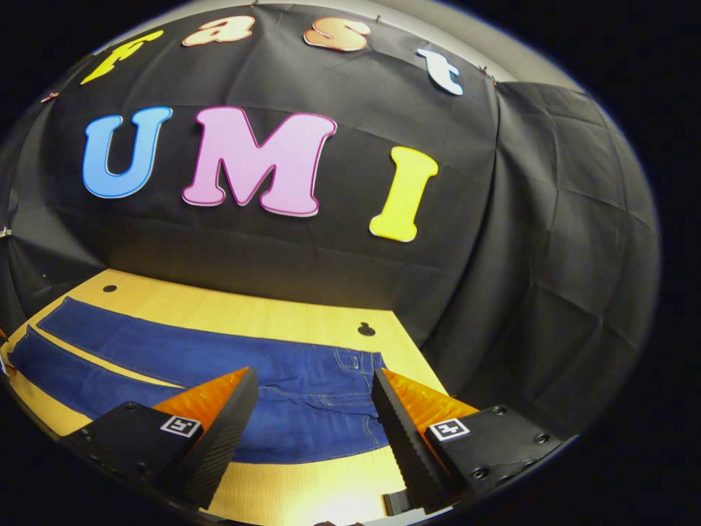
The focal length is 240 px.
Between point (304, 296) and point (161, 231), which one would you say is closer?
point (161, 231)

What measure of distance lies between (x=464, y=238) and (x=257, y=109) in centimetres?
81.0

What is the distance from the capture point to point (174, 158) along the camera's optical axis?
1.394 ft

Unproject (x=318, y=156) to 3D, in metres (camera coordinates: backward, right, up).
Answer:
(-0.534, -0.071, 0.306)

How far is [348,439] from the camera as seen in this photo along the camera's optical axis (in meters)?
0.280

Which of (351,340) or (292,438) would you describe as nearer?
(292,438)

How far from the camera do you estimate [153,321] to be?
0.413 meters

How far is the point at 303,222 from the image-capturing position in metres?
0.599

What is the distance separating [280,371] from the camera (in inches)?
16.17

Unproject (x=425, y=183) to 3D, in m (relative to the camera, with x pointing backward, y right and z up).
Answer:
(-0.655, 0.237, 0.274)

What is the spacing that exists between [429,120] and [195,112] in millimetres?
686

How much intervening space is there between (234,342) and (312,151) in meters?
0.558

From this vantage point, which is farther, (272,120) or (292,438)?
(272,120)

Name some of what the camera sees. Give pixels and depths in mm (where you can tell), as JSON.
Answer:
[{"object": "waist", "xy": [358, 361], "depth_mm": 515}, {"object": "legs", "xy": [98, 344]}]

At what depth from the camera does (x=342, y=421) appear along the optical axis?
31.9cm

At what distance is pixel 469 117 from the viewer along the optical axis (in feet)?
2.043

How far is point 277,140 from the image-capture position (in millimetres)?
486

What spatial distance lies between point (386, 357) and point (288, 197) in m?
0.539
